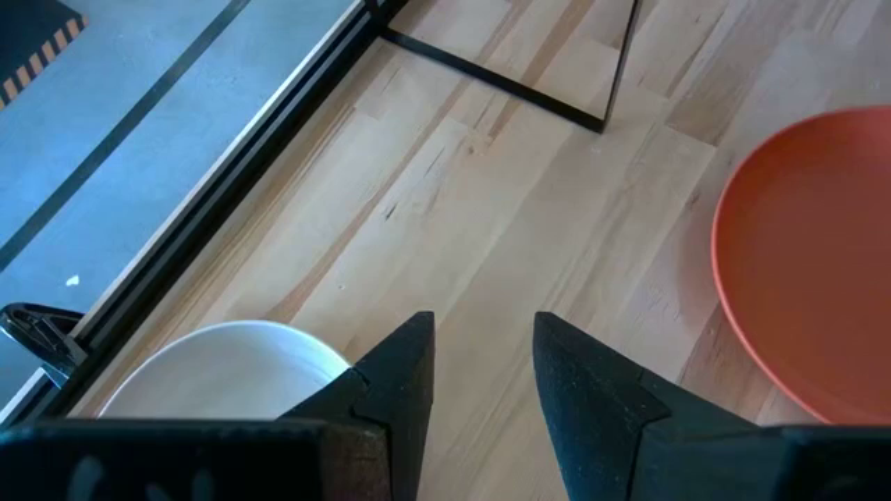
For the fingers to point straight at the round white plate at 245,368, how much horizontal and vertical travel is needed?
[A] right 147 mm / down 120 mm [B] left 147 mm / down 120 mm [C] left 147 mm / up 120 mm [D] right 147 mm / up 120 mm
B

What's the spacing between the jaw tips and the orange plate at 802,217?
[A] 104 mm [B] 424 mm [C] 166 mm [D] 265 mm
D

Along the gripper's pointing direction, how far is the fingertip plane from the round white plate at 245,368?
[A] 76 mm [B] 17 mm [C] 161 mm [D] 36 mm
C

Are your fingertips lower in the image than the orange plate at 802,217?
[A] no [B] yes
B

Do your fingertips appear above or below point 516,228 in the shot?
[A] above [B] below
B

